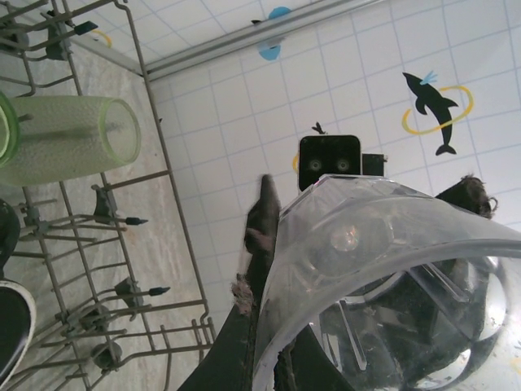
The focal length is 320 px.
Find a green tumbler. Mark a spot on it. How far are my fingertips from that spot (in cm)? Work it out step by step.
Where the fingertips would meet: pixel (264, 307), depth ≈ 9.6 cm
Green tumbler: pixel (57, 138), depth ≈ 25.2 cm
Forward = object depth - fingertip depth = 25.2 - 9.6 = 15.6 cm
Right of the fingertips ≈ -16.3 cm
Down from the fingertips ≈ -7.9 cm
Straight-line distance = √(forward² + right² + down²) = √(15.6² + (-16.3)² + (-7.9)²) = 23.9 cm
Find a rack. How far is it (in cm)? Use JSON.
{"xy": [87, 321], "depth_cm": 35.7}
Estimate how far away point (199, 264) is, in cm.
76.0
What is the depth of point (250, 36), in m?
0.663
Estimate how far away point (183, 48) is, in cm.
68.0
